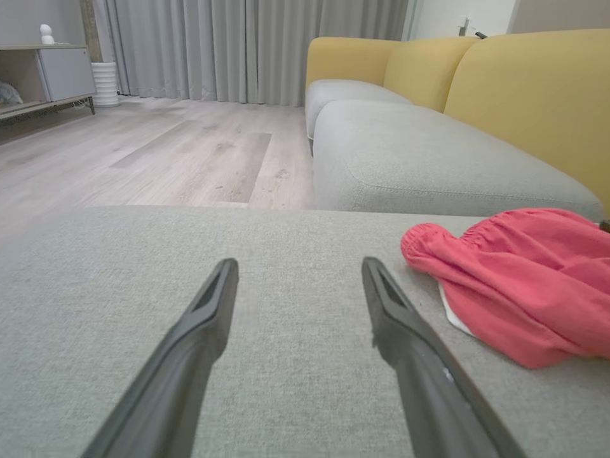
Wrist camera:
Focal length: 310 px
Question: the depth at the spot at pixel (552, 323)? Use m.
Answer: That's 0.180 m.

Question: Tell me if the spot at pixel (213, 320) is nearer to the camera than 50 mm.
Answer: nope

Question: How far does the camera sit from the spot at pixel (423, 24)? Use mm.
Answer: I'd estimate 2652 mm.

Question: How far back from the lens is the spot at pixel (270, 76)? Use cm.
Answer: Its depth is about 333.0 cm.

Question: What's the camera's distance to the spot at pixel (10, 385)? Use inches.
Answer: Close to 6.3 in.

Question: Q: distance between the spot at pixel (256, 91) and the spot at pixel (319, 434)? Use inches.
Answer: Around 143.8 in, point to point.

